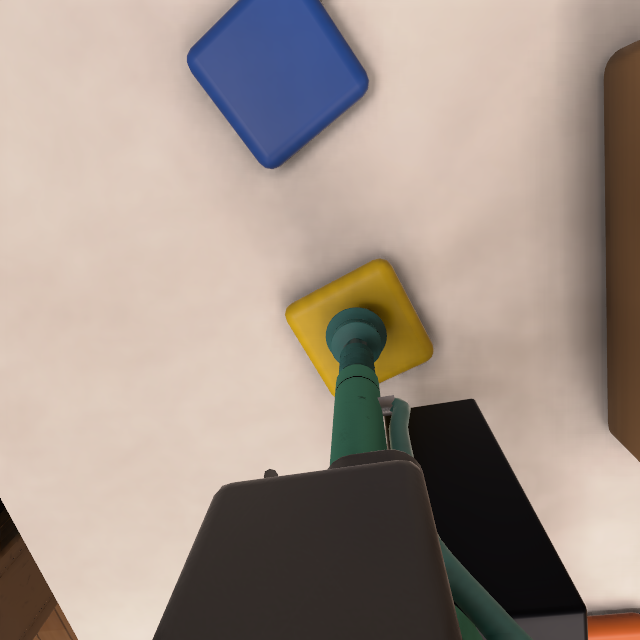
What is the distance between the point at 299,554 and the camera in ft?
0.16

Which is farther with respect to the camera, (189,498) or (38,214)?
(189,498)

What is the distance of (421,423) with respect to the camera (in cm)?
21.9

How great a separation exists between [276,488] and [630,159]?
228mm

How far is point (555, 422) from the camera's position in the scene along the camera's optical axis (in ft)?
0.90

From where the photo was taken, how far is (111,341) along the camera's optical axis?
279mm

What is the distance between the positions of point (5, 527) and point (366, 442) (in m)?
0.63

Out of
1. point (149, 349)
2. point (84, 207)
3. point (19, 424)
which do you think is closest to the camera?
point (84, 207)

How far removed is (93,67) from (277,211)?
4.78 inches

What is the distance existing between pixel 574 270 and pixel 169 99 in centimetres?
24.4

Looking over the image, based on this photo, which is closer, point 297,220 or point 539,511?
point 297,220

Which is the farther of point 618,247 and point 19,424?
point 19,424

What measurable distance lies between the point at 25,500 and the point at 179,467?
0.13 meters

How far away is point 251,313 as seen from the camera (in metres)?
0.27

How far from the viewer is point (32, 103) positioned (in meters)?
0.23

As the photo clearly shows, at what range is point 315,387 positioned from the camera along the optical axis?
280 millimetres

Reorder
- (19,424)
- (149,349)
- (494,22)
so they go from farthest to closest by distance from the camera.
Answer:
(19,424), (149,349), (494,22)

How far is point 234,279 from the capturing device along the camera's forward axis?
260 mm

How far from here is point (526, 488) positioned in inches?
11.53

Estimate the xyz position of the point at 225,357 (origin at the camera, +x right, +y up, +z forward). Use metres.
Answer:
(-0.061, -0.024, 0.277)

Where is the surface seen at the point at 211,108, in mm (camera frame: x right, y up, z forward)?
(-58, 114, 229)

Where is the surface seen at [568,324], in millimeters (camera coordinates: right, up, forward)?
(148, -3, 254)

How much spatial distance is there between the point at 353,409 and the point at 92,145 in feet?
0.70
